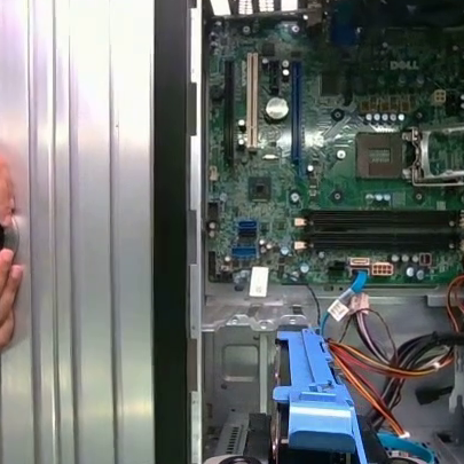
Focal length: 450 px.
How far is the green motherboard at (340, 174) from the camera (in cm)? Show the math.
Physical size ≈ 22.3 cm
Edges: (339, 283), (342, 43)
Size in pixels = √((342 - 339)² + (283 - 43)²) = 240 px
Distance from the camera = focal length · physical size / size in pixels = 450 · 22.3 / 240 = 41.8 cm
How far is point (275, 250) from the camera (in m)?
0.42
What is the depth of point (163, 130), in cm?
26.3
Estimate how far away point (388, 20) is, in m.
0.37
